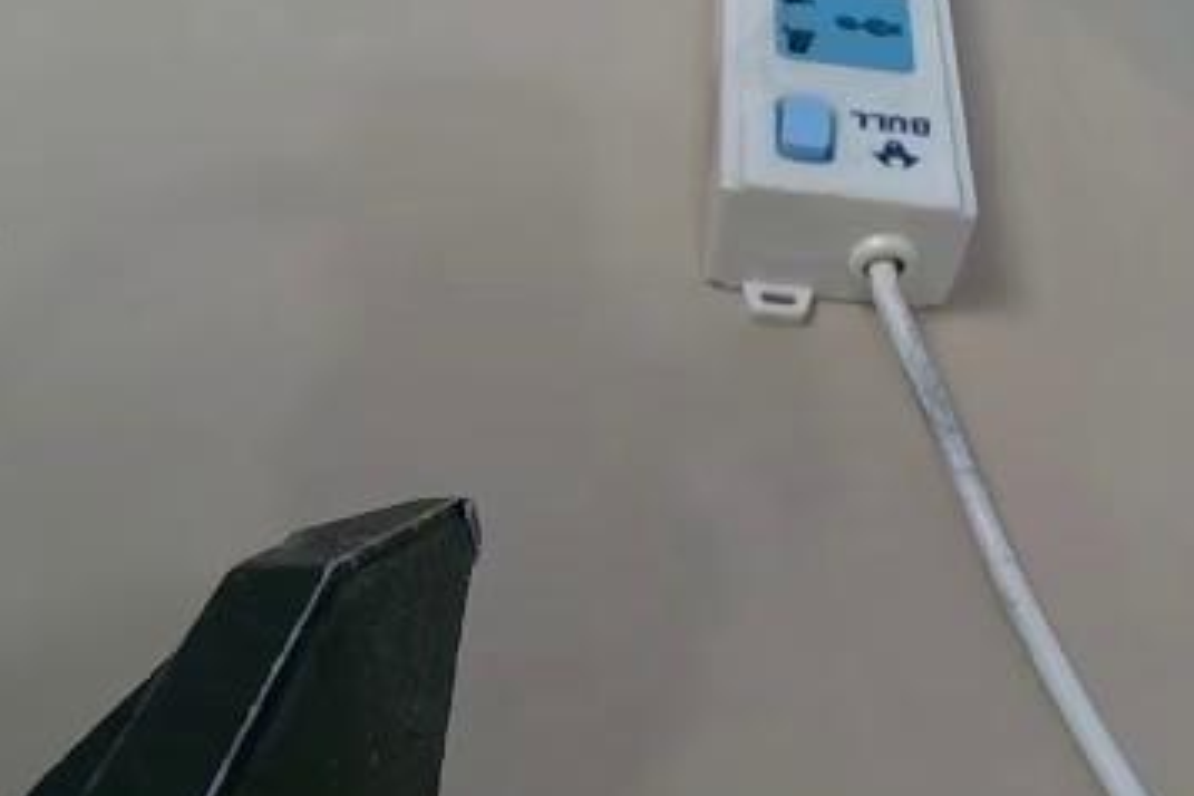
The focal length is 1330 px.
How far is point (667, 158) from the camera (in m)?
0.342
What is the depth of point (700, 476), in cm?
28.7
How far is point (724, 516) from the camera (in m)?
0.282
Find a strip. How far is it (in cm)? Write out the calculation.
Location: (827, 48)
Endpoints: (717, 34), (954, 46)
Size in pixels = √((954 − 717)² + (46 − 34)²) = 237 px
Actual size ≈ 6.0 cm
Depth = focal length × actual size ÷ size in pixels = 1330 × 6.0 ÷ 237 = 33.7 cm
